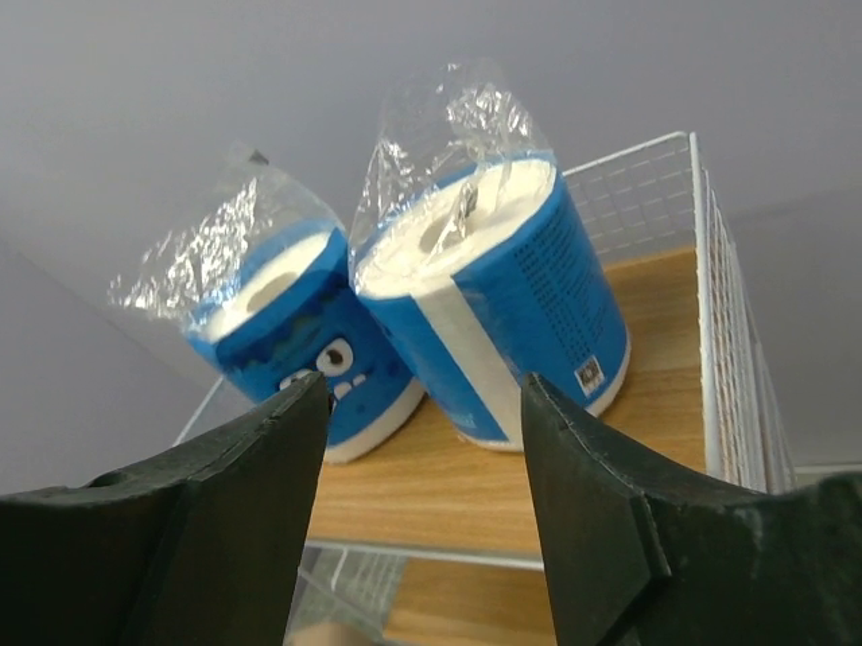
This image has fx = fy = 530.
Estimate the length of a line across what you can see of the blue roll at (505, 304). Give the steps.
Real size ≈ 9.9 cm
Endpoints: (399, 352), (598, 263)
Size in the image = √((598 − 399)² + (352 − 263)²) = 218 px
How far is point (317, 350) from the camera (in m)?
0.285
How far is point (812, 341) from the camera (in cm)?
45.3
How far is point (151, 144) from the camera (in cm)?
46.9
